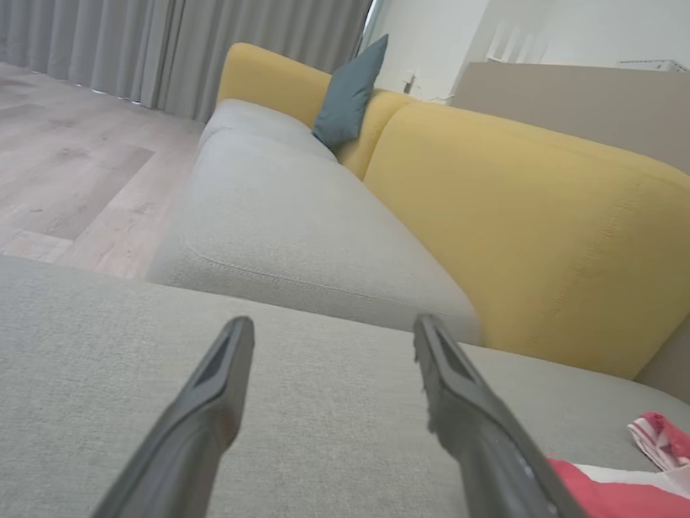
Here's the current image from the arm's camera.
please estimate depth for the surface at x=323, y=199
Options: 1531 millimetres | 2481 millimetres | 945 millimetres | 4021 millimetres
945 millimetres
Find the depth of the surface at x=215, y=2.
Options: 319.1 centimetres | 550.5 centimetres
319.1 centimetres
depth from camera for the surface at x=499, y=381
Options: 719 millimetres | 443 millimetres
443 millimetres
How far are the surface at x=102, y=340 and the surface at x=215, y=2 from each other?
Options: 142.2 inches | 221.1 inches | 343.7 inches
142.2 inches
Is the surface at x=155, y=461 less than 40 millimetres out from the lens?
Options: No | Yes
No
